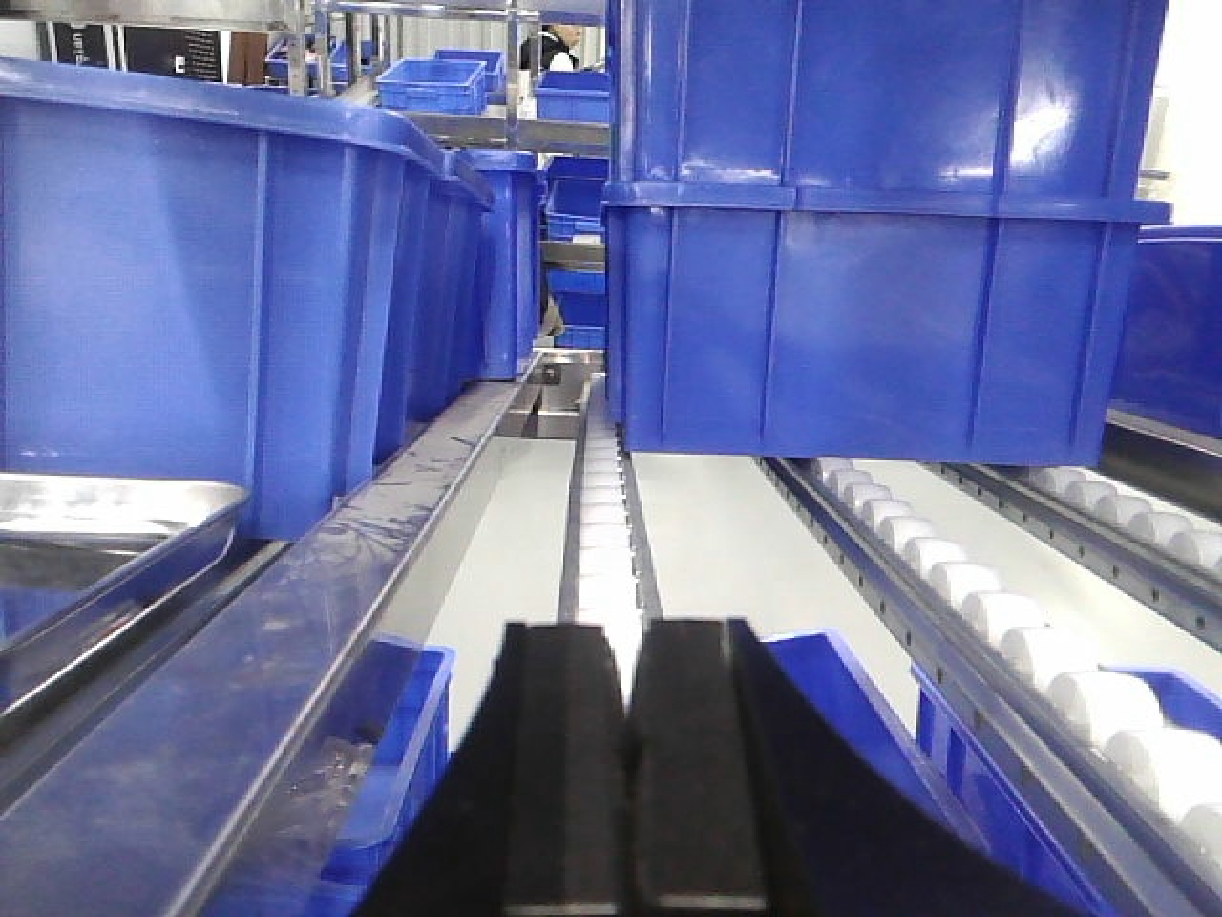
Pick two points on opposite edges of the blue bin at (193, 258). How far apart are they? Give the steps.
True span ≈ 14.9 cm
Edges: (157, 477), (222, 87)
Span in pixels = √((222 − 157)² + (477 − 87)²) = 395 px
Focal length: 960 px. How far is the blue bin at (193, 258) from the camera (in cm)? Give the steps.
Depth = focal length × true span ÷ span in pixels = 960 × 14.9 ÷ 395 = 36.2 cm
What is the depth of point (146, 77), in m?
0.314
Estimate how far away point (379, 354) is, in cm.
41.1
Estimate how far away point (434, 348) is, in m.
0.635
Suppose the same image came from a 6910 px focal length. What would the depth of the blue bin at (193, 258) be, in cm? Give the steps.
Depth = focal length × true span ÷ span in pixels = 6910 × 14.9 ÷ 395 = 260.7 cm
